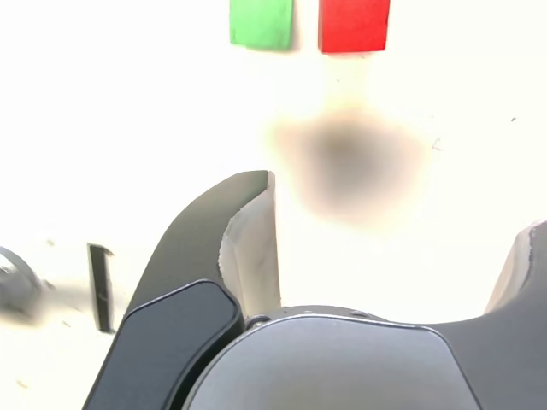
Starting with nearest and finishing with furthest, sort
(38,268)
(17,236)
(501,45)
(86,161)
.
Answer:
(501,45), (86,161), (17,236), (38,268)

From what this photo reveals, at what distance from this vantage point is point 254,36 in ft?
0.690

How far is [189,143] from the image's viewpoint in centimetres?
29.3

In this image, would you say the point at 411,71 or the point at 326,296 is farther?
the point at 326,296

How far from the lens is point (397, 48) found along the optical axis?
0.246 meters

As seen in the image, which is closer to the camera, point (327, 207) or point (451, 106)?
point (451, 106)

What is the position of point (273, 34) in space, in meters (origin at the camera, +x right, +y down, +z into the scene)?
(0.002, -0.108, 0.210)

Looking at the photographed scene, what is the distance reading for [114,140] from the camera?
0.294 meters

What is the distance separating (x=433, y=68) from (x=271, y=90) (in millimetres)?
125

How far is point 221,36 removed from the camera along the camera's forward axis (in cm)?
24.7

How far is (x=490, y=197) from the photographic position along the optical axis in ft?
1.009

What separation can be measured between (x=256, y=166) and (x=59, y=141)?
17.9cm

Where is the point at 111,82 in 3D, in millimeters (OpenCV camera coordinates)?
(-129, -100, 268)

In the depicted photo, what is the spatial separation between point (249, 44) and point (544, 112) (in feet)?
0.791

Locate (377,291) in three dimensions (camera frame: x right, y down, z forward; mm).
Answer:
(120, 97, 374)

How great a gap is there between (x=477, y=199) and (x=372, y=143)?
0.119m

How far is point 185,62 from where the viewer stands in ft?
0.846

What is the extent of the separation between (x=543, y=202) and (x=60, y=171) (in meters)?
0.454

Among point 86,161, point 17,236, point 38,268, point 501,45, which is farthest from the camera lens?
point 38,268

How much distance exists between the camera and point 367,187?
0.307 m

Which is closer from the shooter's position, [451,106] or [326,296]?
[451,106]

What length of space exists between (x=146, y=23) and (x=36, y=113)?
129mm

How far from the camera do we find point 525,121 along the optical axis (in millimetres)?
270
